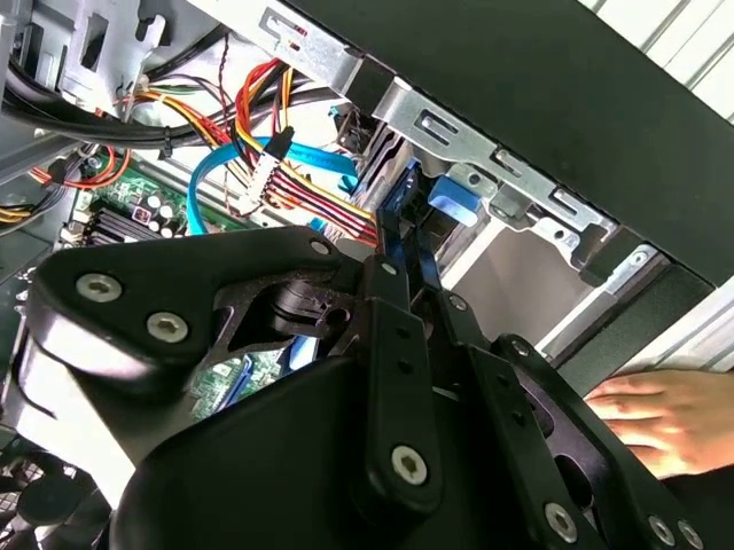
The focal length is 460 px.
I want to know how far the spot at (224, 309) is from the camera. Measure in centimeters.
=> 9.1
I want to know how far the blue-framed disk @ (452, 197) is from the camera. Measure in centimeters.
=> 14.2
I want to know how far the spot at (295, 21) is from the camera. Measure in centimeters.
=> 11.1
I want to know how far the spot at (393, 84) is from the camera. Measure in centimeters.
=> 11.9
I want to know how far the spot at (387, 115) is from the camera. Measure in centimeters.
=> 12.4
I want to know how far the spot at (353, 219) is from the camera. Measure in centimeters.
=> 15.7
